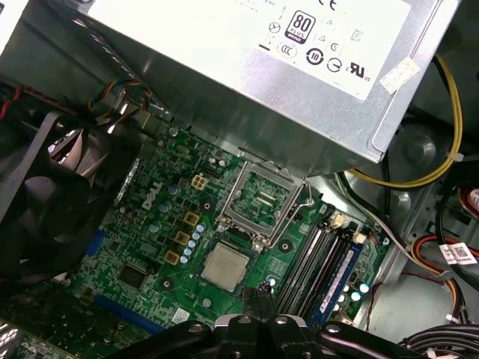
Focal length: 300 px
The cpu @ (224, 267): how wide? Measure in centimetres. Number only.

3.3

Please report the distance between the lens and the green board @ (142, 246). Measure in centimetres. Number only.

25.4

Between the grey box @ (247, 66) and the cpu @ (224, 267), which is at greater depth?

cpu

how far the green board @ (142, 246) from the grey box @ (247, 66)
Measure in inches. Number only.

7.6

